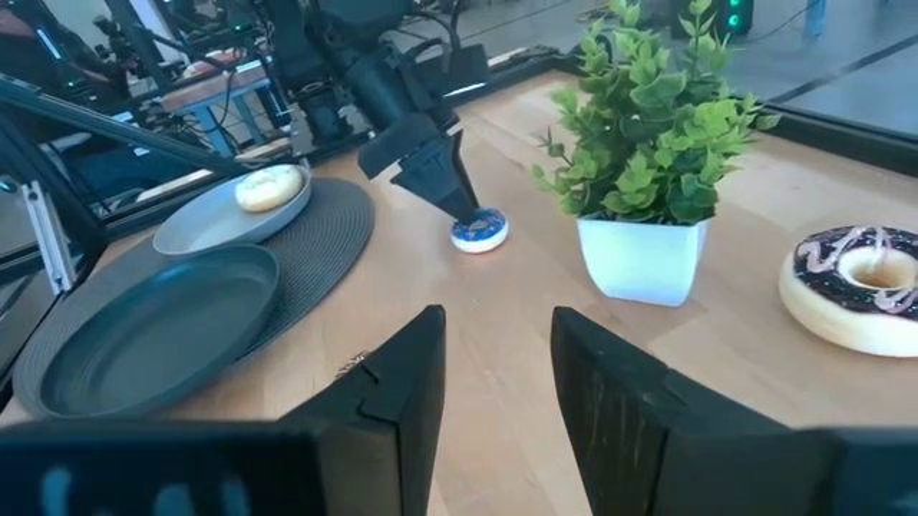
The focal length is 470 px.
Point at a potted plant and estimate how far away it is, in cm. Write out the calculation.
Pixel: (661, 126)
Endpoints: (553, 93), (720, 180)
Size in the image = sqrt((720 - 553)^2 + (180 - 93)^2) = 188 px
Actual size: about 8.8 cm
Distance from the camera = focal length * actual size / size in the image = 470 * 8.8 / 188 = 22.0 cm
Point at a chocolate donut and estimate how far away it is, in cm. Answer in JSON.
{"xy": [846, 285], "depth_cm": 23.1}
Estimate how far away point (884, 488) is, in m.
0.04
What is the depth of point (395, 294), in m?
0.37
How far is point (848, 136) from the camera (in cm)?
35.1
